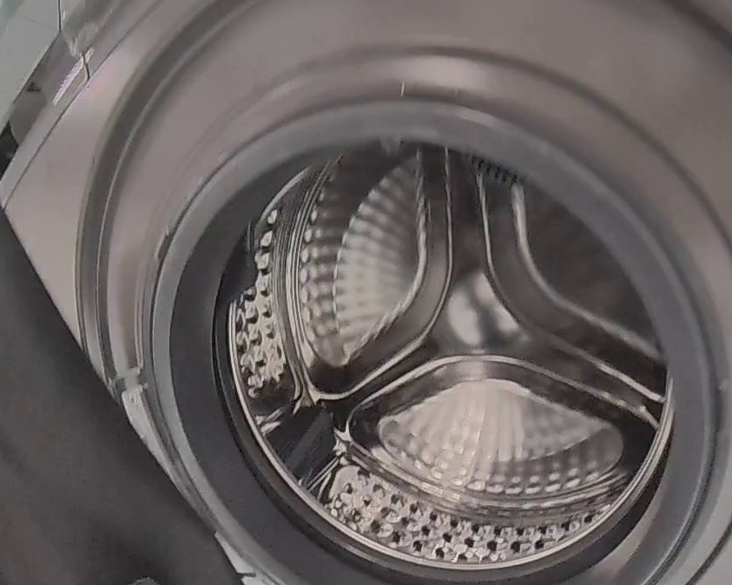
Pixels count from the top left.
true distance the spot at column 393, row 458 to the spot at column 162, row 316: 37.6 cm
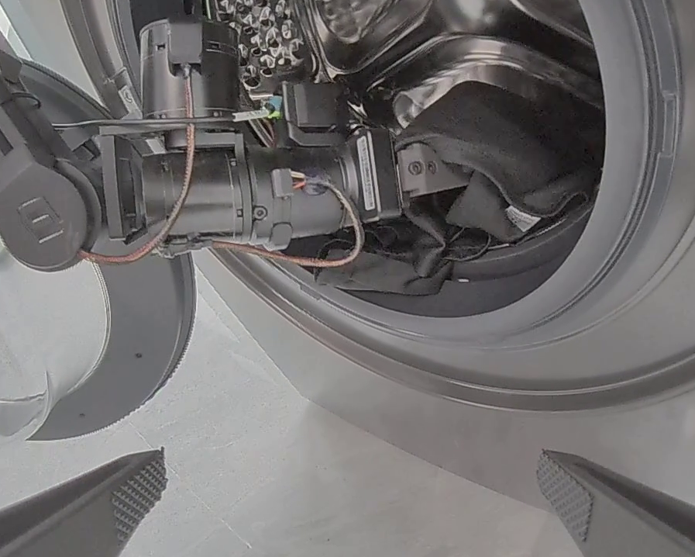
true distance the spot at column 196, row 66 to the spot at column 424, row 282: 19.6 cm
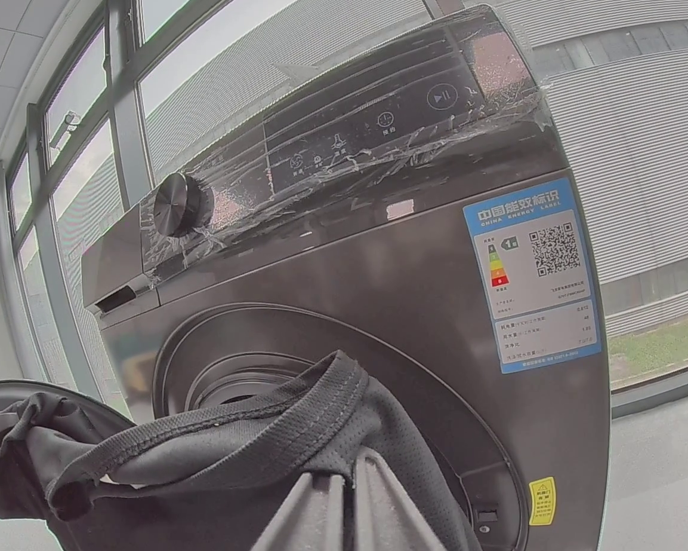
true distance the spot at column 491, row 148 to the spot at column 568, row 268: 8.5 cm
